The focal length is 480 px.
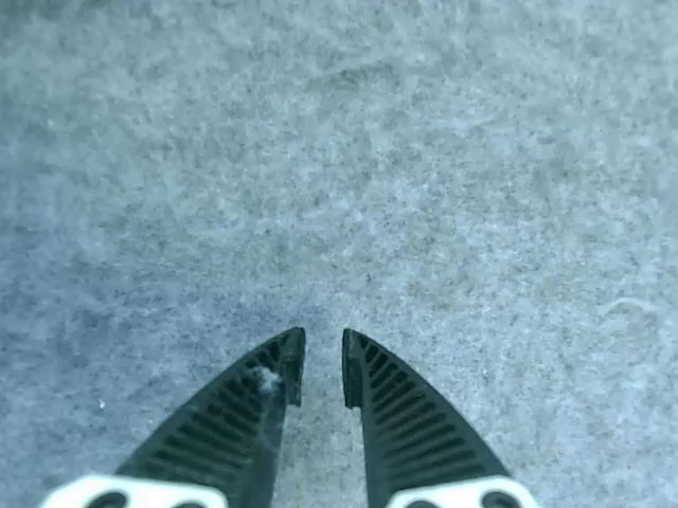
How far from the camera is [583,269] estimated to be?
0.17 meters

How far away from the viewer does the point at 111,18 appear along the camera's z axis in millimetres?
157

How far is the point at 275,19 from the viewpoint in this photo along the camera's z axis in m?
0.17

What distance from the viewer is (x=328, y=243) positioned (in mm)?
157

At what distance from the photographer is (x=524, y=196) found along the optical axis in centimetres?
17.6

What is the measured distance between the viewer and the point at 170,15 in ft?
0.53

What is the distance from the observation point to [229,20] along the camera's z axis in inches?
6.48

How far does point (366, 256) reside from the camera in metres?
0.16
